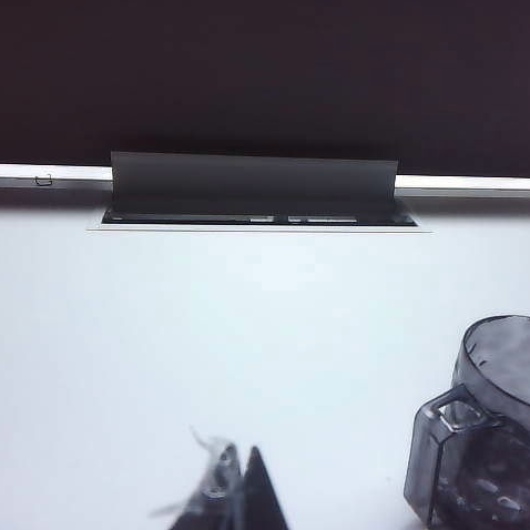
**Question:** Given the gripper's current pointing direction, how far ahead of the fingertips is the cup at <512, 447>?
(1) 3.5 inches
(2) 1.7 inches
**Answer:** 1

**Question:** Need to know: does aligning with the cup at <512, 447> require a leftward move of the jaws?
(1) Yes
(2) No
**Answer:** 2

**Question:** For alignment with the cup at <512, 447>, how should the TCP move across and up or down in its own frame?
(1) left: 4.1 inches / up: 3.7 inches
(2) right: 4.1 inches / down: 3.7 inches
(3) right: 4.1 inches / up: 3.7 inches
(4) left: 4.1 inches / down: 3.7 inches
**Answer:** 2

